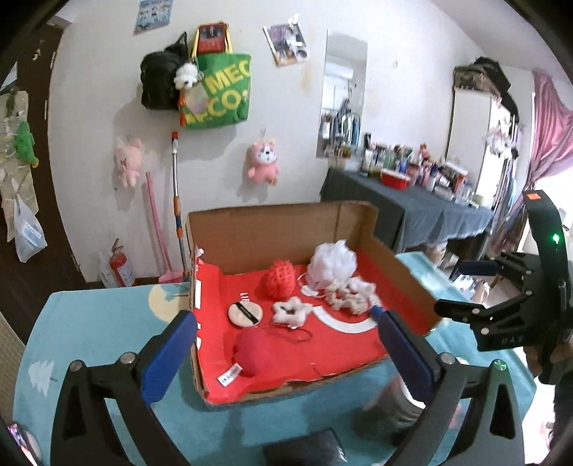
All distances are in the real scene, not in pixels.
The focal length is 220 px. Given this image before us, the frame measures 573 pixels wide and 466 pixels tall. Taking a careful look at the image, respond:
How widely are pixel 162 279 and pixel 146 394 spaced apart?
1.433m

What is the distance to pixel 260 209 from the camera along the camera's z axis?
373mm

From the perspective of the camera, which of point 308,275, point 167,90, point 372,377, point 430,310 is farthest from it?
point 167,90

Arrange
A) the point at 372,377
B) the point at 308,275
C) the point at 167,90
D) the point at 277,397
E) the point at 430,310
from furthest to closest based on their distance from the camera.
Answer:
the point at 167,90, the point at 308,275, the point at 430,310, the point at 372,377, the point at 277,397

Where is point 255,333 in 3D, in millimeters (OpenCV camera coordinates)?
(-43, 115, 280)

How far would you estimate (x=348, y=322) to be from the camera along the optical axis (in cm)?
34.0

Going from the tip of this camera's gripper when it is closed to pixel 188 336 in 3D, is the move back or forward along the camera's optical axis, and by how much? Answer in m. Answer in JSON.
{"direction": "back", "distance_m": 0.036}

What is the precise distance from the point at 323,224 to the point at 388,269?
158mm

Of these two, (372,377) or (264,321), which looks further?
(264,321)

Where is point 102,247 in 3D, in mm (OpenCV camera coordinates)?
(-1241, -7, 1092)

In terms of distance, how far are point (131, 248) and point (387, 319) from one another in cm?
151.4

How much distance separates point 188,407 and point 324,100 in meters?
1.418

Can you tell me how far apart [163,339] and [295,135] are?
1.279m

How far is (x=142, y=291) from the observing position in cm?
35.8

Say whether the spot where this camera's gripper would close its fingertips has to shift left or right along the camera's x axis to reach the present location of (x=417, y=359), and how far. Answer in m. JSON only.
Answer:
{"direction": "right", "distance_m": 0.050}

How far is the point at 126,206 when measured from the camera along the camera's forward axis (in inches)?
40.54

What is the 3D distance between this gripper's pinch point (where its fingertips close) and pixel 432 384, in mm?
94

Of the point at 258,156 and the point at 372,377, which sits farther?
the point at 258,156

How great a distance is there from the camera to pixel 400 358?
78mm

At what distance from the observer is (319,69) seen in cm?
94.7

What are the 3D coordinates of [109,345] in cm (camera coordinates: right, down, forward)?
(-28.9, 15.6, 24.3)

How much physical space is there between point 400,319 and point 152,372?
0.107m

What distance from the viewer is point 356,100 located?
1109 millimetres

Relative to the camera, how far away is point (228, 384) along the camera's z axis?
8.86 inches

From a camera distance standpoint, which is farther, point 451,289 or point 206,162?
point 206,162

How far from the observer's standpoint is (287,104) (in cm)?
103.5

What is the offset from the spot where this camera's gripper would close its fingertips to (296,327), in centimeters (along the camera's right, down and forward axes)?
(1.4, 8.5, 19.0)
